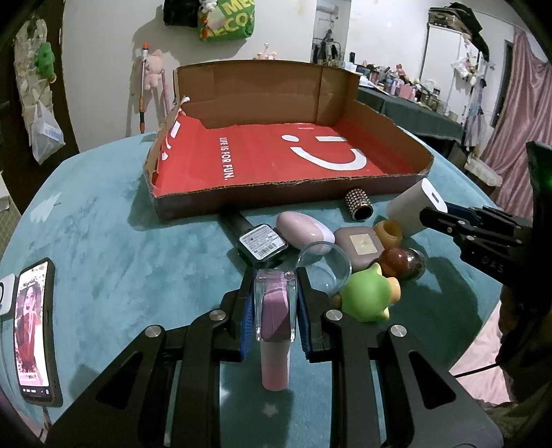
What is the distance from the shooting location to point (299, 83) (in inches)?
14.37

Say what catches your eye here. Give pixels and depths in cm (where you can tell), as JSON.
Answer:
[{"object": "lit screen", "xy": [33, 331]}, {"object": "teal plush tablecloth", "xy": [121, 248], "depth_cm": 17.2}, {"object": "barcode sticker", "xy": [262, 241], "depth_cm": 17.3}, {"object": "red smiley-print floor", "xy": [276, 162], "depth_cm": 29.5}, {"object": "clear purple cap", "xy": [275, 331]}]

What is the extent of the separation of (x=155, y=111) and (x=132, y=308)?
4.568 ft

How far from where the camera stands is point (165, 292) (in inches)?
5.85

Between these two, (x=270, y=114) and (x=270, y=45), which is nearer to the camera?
(x=270, y=114)

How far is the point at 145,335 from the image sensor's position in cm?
6.0

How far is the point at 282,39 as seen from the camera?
1.045m

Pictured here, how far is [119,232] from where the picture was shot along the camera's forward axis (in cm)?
18.6

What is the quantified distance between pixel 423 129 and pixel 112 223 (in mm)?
1618

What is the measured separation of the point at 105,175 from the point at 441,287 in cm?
48.7

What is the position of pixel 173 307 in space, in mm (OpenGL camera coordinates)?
(-78, -67, -141)

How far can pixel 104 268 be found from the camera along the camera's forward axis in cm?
15.3

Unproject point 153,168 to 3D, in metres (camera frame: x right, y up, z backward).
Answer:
(-0.113, 0.048, -0.173)

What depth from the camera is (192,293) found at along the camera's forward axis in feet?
0.498

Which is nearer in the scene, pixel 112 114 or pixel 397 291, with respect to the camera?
pixel 397 291

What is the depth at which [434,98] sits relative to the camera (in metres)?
1.158

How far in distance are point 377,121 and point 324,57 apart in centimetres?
136.6

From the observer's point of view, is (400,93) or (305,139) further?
(400,93)
